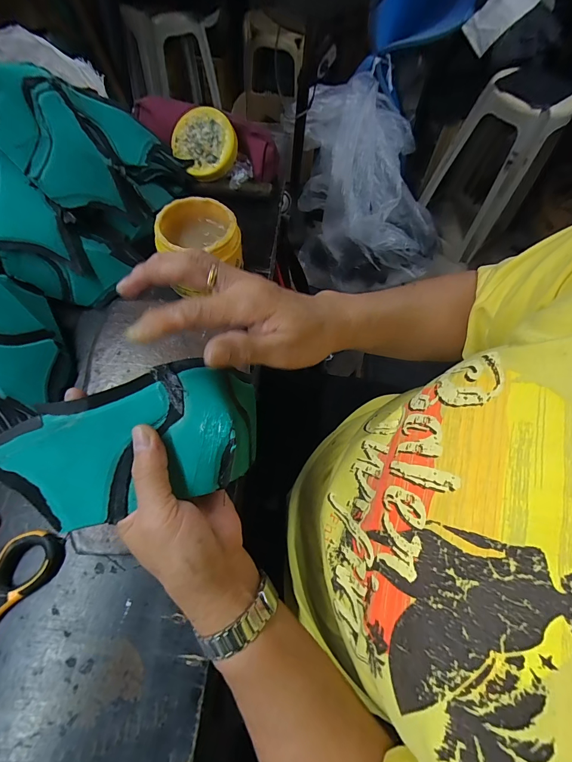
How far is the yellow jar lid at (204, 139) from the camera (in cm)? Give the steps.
Edges: (204, 106), (204, 181)
Actual span ≈ 10.9 cm
Span in pixels = 181 - 106 = 75 px
Focal length ≈ 350 px
Depth = focal length * actual span / span in pixels = 350 * 10.9 / 75 = 50.9 cm
